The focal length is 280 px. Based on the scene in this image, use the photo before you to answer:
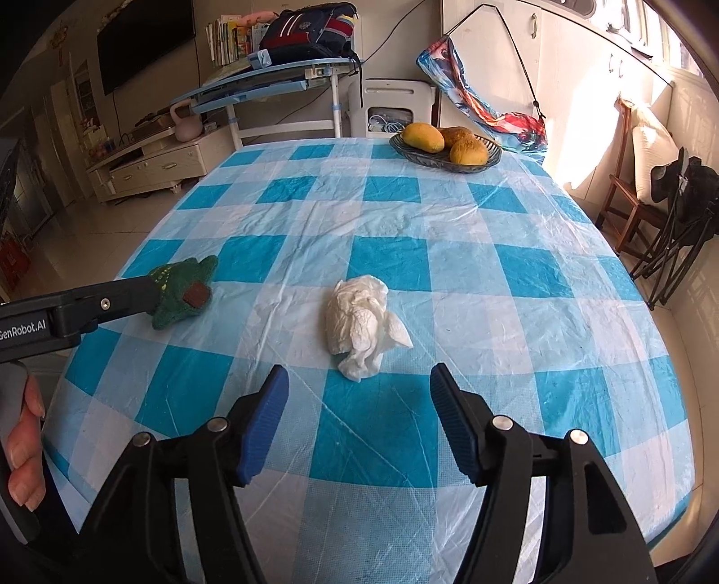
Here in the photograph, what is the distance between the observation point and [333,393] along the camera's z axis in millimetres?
127

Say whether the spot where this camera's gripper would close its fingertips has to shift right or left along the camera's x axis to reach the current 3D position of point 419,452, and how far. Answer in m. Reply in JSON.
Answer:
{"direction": "right", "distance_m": 0.025}

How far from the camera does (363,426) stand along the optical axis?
11.6 centimetres

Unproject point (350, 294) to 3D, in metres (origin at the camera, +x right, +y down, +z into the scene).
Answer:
(-0.005, -0.004, 0.146)

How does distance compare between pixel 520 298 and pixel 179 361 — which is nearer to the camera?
pixel 179 361

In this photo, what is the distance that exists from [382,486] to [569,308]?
160mm

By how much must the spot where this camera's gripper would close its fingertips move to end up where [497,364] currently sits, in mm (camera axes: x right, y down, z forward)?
(71, -4, 1)

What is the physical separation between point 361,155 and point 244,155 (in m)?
0.187

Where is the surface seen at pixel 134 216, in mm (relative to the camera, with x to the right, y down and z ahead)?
(-1423, -536, 1244)

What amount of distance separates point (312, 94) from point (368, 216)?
1363 millimetres

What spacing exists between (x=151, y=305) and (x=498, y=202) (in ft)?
0.973

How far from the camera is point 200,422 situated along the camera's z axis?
0.374 ft

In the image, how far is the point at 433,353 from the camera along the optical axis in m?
0.139

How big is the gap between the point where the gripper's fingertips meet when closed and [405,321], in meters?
0.042

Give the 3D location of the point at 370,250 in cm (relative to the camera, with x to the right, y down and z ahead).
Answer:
(0.7, -3.6, 19.5)

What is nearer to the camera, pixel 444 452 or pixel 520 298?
pixel 444 452

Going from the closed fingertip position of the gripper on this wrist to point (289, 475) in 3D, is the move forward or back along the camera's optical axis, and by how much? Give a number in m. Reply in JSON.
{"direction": "back", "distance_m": 0.029}

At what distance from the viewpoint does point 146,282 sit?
112mm

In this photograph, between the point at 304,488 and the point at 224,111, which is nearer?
the point at 304,488

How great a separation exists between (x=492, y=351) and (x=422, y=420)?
0.181ft

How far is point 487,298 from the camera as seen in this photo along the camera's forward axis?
0.161m

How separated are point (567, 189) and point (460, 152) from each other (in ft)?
3.847

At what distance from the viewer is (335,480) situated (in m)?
0.099

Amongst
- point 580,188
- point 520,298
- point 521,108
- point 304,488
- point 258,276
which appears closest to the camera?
point 304,488

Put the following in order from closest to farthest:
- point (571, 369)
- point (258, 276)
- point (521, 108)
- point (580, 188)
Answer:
point (571, 369) → point (258, 276) → point (521, 108) → point (580, 188)

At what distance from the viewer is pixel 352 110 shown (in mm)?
980

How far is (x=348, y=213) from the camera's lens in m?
0.230
